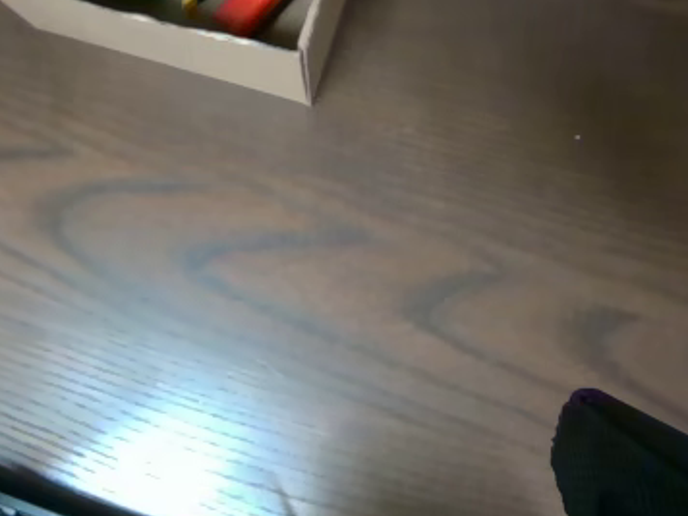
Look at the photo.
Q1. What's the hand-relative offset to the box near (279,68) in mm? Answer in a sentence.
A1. The box is 12 millimeters right, 3 millimeters up and 255 millimeters forward.

